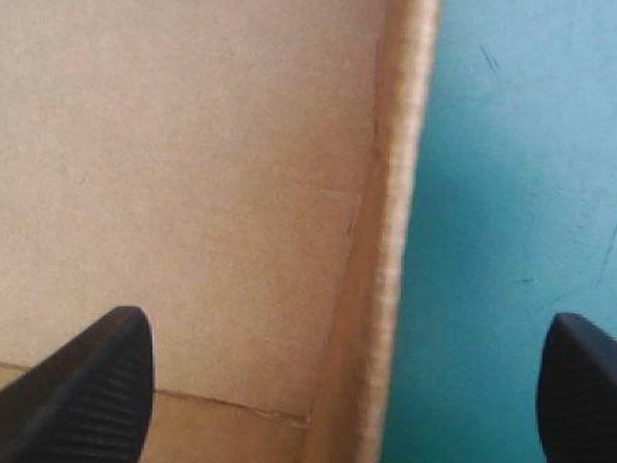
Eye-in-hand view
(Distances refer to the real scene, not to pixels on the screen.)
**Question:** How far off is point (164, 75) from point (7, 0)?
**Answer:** roughly 5.1cm

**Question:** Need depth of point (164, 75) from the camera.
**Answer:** roughly 20.2cm

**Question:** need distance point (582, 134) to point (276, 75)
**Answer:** roughly 8.8cm

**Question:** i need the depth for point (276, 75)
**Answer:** roughly 19.8cm

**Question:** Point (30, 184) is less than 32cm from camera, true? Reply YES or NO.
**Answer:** YES

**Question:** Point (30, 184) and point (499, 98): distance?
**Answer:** roughly 14.1cm

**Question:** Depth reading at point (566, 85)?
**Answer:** roughly 18.8cm

